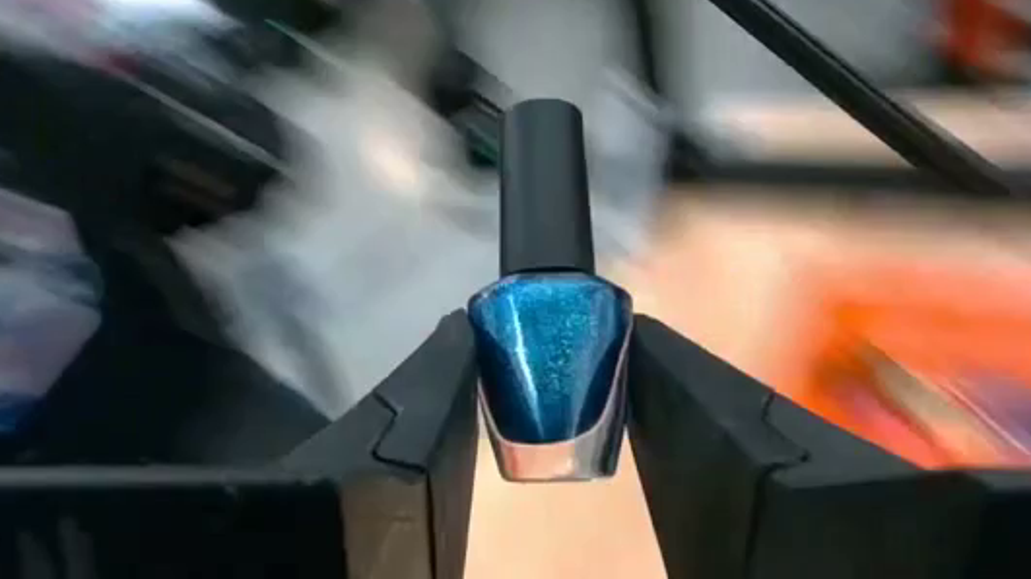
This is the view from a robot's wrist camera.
Query: with the black cap at column 544, row 189 as reference, is the blue glitter nail polish bottle up or down in the image
Result: down
Query: Is the black cap at column 544, row 189 narrow enough to fit between fingers that open to 0.027 meters? True or false?
Result: true
